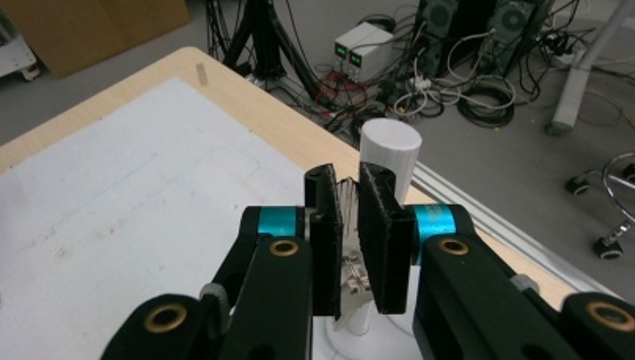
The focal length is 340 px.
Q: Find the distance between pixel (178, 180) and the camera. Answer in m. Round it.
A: About 0.43 m from the camera.
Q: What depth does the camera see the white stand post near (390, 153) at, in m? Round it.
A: 0.11 m or so.
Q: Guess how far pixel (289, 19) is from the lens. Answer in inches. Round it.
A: Roughly 75 in.
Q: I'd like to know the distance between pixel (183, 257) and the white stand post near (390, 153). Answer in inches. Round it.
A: Straight line: 13 in.
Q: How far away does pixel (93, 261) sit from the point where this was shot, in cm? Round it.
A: Looks like 36 cm.
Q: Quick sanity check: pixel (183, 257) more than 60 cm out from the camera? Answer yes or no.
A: no
